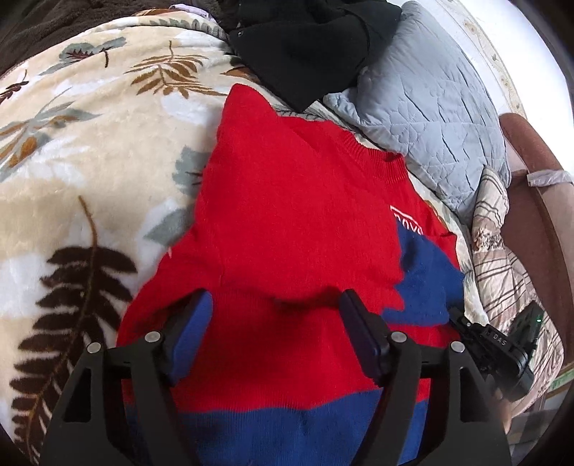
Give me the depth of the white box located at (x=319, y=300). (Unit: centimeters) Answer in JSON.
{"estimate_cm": null}
Next, the distance between the spot at pixel (x=280, y=192) and the red sweater located at (x=287, y=222). (Unit: centimeters) Answer in JSON.
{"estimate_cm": 2.0}
Where along the depth axis is the spot at pixel (x=257, y=229), counting from the camera in centimeters? Answer in JSON.
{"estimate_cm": 12.3}
Locate a leaf-print blanket and estimate the distance from the camera (centimeters). Answer in JSON.
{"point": [90, 172], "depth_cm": 10.9}
